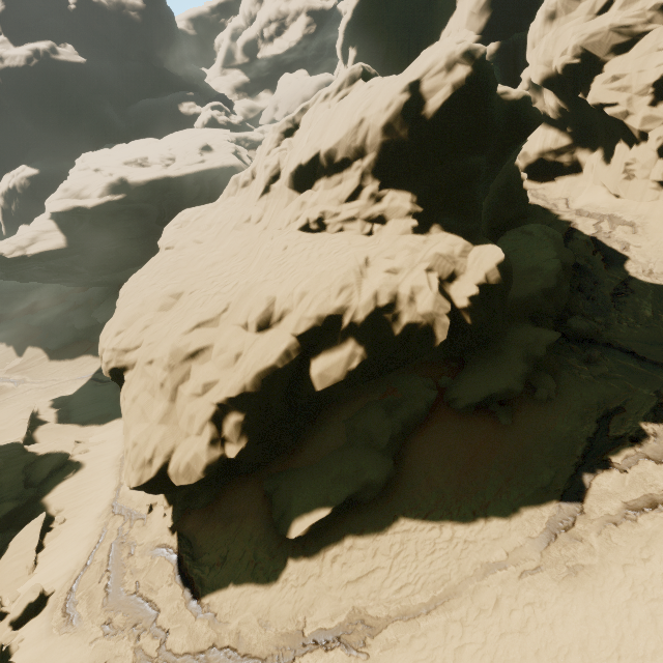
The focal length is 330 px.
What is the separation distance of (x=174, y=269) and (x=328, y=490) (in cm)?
1356

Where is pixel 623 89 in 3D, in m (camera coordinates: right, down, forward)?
(15.97, -13.25, 18.16)

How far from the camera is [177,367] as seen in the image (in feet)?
42.5

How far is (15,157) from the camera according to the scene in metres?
58.5

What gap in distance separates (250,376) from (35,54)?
269ft

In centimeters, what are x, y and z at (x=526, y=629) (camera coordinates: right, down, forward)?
(474, 723, 805)

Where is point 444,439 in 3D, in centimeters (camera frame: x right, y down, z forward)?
(407, 389, 1190)

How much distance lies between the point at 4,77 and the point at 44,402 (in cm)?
5888

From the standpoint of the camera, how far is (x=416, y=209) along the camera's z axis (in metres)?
12.9

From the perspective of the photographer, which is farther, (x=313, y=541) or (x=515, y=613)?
(x=313, y=541)

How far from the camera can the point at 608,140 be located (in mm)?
21250

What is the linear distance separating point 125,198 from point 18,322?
33.8 metres

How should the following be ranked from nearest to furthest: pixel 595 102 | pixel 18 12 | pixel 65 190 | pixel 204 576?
pixel 204 576 < pixel 595 102 < pixel 65 190 < pixel 18 12

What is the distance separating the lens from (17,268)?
3847 centimetres

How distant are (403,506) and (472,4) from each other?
39221 millimetres

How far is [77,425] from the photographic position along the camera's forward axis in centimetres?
3316

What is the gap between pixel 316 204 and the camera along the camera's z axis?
15.4 metres

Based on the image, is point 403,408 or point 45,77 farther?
point 45,77

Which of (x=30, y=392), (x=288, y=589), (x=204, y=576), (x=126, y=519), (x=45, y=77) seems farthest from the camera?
(x=45, y=77)

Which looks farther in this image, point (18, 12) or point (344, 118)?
point (18, 12)

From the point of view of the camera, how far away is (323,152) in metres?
14.9

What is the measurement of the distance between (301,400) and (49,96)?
79.1 m

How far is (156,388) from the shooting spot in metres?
13.0
